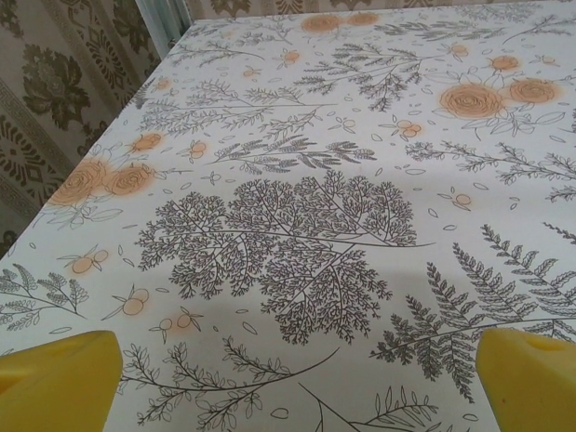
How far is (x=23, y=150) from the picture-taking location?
29.4cm

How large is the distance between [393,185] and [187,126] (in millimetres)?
161

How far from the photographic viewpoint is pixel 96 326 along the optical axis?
0.181 m

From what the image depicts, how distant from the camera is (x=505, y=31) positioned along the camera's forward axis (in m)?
0.297

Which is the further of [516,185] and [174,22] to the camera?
[174,22]

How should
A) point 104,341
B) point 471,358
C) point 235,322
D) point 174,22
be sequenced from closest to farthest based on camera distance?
1. point 104,341
2. point 471,358
3. point 235,322
4. point 174,22

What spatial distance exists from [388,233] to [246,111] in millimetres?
152

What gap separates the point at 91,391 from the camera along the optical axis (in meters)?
0.083

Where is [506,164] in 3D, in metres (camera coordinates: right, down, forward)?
(0.126, -0.030, 0.206)

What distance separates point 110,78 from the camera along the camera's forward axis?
375 mm

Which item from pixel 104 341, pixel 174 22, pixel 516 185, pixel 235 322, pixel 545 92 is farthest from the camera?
pixel 174 22

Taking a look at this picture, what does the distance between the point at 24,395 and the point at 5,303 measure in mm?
173

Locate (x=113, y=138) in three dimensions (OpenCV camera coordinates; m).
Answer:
(-0.135, -0.060, 0.281)

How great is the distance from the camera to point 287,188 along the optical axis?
0.725 feet

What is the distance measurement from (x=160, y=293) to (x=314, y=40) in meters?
0.268

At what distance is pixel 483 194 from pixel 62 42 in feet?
1.180

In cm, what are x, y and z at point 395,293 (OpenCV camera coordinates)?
(5.0, 3.6, 16.8)

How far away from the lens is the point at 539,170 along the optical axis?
200 mm

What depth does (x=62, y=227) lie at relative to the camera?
229 mm

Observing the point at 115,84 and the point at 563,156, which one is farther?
the point at 115,84

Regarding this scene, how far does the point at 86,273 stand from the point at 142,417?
0.090m

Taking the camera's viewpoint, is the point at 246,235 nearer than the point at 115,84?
Yes

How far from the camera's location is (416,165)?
0.216 m
